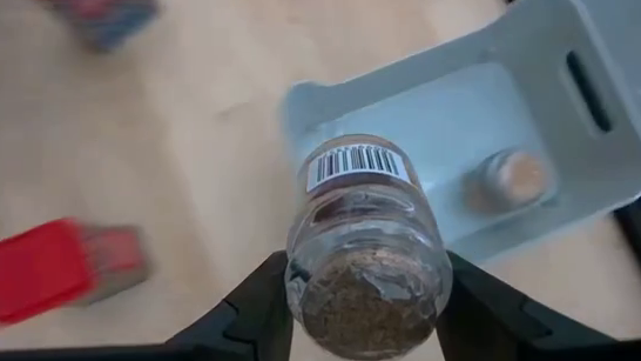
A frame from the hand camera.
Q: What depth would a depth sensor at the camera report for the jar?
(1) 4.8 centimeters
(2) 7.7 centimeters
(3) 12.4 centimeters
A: 2
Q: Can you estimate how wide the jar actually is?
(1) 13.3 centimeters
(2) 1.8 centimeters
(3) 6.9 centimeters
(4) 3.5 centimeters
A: 4
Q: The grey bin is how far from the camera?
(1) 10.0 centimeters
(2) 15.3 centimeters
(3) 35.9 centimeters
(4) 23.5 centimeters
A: 4
